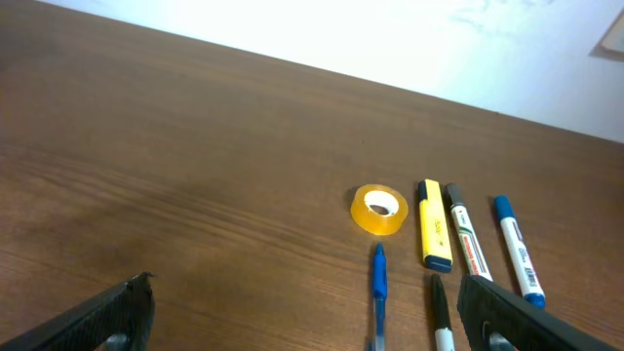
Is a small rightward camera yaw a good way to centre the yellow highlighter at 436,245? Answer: yes
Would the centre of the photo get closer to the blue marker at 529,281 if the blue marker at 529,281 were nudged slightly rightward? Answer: no
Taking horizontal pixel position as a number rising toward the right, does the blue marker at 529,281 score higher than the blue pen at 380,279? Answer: yes
